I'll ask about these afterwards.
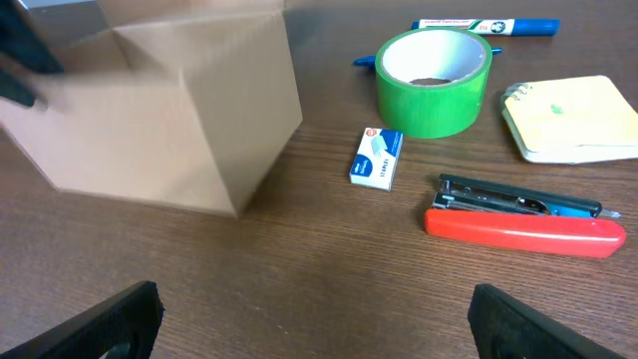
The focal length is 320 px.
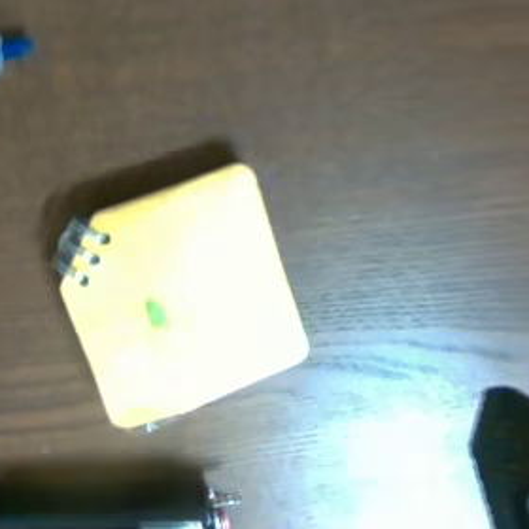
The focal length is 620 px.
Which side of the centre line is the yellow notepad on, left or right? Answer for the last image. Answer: left
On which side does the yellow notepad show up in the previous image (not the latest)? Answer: right
